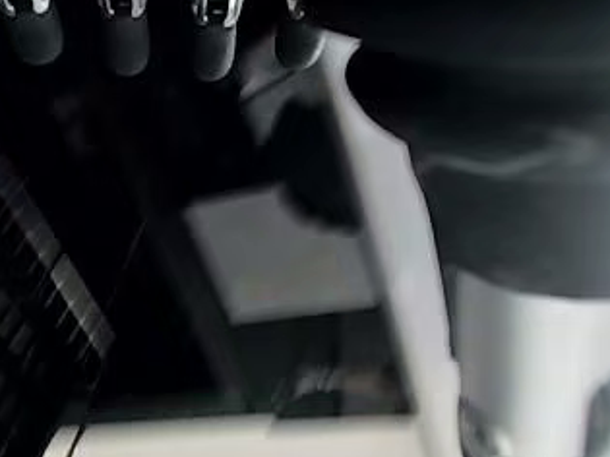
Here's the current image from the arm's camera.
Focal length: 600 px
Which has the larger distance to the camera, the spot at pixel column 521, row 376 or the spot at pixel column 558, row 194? The spot at pixel column 521, row 376.
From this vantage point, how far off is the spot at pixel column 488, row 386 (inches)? 3.7 inches.
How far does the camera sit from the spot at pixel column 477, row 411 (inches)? 4.0 inches.
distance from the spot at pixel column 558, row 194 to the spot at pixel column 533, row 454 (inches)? 2.0 inches.
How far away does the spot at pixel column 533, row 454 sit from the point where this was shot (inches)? 3.9 inches.
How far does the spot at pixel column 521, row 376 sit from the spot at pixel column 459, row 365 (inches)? 0.5 inches.
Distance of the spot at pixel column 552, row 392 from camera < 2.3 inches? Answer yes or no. No.
